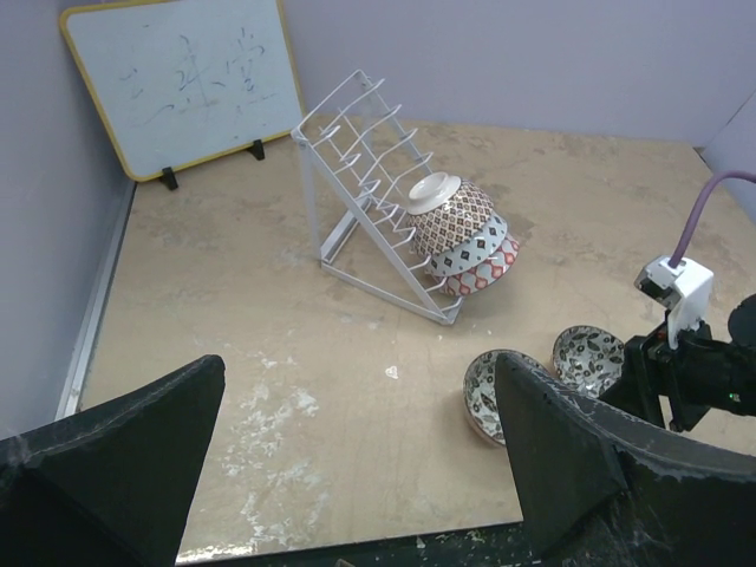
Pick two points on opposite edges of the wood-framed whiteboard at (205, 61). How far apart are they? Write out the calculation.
Real size ≈ 29.8 cm
Opposite edges: (93, 99), (286, 35)
Size in the image = √((286 - 93)² + (99 - 35)²) = 203 px
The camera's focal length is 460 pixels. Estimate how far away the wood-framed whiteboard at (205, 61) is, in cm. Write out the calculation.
Depth = focal length × real size / size in the image = 460 × 29.8 / 203 = 67.5 cm
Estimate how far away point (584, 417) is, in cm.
9.1
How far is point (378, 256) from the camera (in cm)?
66.7
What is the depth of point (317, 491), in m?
0.471
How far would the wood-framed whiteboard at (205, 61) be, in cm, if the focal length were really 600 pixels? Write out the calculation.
Depth = focal length × real size / size in the image = 600 × 29.8 / 203 = 88.1 cm
